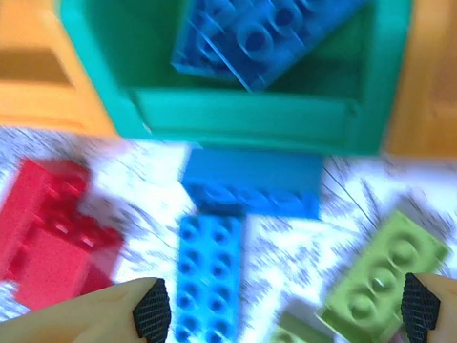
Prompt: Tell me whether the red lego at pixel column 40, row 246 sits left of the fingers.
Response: yes

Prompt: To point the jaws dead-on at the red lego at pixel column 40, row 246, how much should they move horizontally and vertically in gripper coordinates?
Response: left by 119 millimeters and down by 47 millimeters

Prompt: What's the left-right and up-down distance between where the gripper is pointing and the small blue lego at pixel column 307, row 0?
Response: right by 11 millimeters and up by 63 millimeters

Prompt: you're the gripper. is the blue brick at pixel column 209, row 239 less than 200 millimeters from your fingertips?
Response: yes

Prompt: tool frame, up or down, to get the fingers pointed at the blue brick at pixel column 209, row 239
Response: down

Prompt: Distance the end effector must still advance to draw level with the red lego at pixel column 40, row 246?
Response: approx. 75 millimeters

